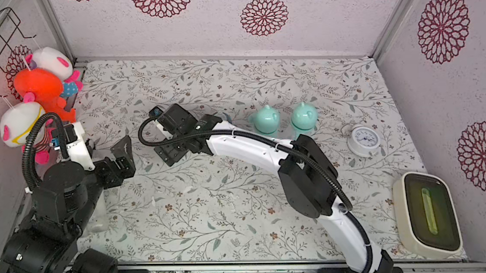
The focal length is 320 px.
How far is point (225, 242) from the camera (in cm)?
82.4
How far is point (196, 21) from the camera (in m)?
1.16
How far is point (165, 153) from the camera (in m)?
0.85
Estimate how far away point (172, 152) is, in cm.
84.2
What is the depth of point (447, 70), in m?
0.92
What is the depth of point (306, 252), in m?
0.81
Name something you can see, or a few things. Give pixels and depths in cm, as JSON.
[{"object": "black wire basket", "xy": [5, 22], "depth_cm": 84.2}, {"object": "white sterilizer box", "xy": [429, 227], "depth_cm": 78.7}, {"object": "white pink plush", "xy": [53, 60], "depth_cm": 95.5}]
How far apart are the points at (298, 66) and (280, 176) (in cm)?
74.2
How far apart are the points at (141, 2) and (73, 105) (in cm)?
42.4
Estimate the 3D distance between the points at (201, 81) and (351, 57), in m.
0.60
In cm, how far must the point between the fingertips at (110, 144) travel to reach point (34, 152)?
16.4
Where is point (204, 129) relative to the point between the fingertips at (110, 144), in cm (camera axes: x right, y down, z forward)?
19.9, -3.1, 0.8
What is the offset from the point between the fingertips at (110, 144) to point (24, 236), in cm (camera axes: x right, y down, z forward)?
-5.8, 9.5, -21.6
